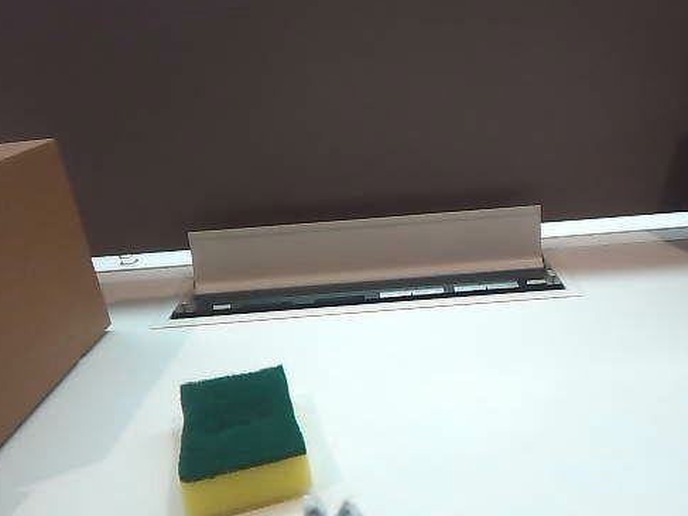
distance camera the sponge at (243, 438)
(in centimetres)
37.9 cm.
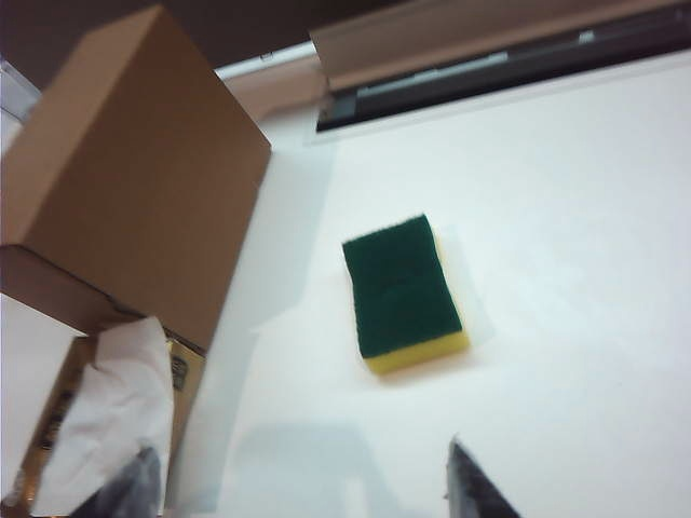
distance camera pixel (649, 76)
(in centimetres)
40.0 cm.
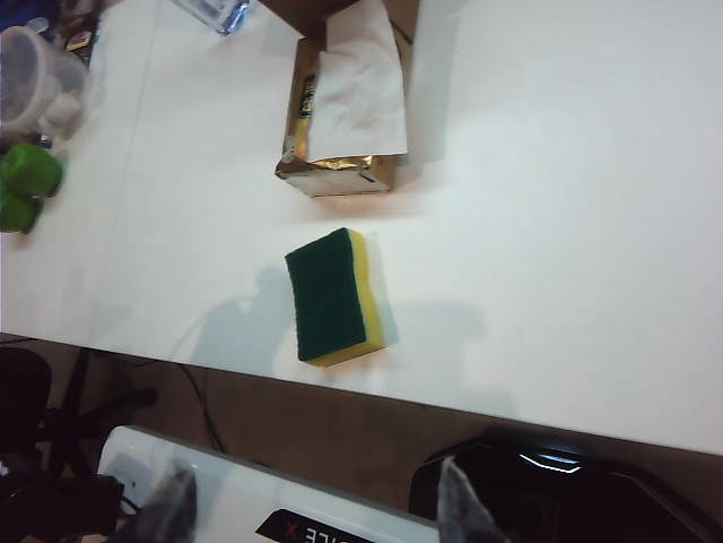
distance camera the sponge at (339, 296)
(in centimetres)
42.9 cm.
